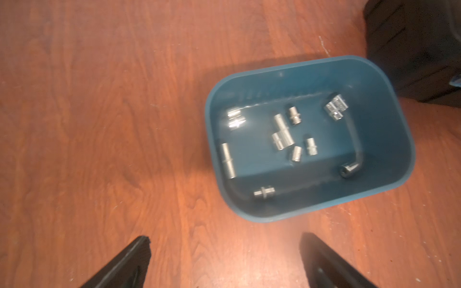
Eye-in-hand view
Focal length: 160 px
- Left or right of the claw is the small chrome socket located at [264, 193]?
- right
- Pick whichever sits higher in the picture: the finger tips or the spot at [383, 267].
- the finger tips
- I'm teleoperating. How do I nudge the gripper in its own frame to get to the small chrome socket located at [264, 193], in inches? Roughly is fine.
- right 2 inches, down 3 inches and forward 4 inches
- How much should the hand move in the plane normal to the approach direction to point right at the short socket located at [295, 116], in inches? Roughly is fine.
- right 4 inches and up 1 inch
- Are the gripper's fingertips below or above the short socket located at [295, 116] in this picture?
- below
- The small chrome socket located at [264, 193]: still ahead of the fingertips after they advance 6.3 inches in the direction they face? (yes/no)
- no
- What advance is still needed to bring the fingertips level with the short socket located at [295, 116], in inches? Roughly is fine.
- roughly 7 inches
